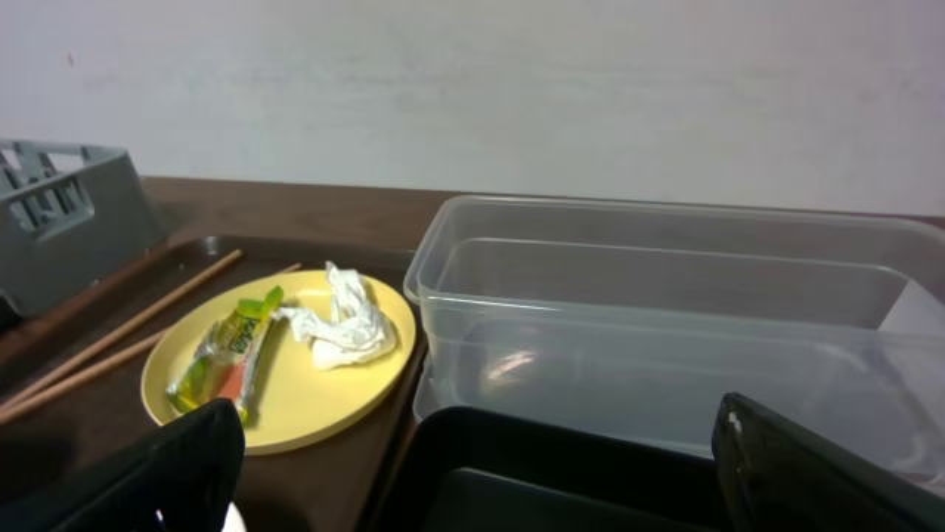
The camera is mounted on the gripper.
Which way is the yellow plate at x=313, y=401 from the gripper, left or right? Left.
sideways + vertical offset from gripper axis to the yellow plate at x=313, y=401 Left by 0.105 metres; down by 0.145 metres.
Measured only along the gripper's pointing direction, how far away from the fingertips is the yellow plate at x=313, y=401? 0.180 metres.
